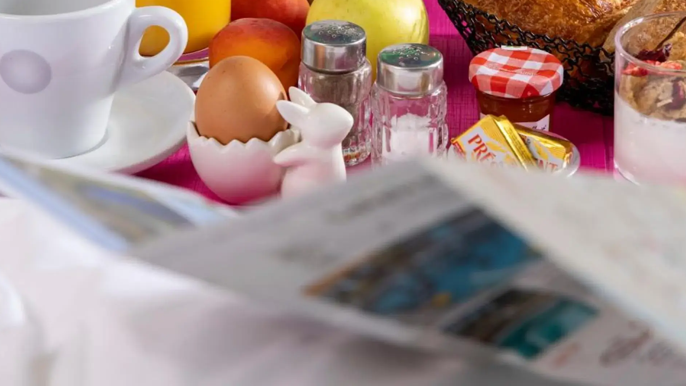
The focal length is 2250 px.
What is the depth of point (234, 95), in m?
1.009
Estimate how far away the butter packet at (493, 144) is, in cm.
100.5
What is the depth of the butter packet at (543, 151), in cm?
101.5
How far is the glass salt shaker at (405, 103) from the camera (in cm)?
103.9
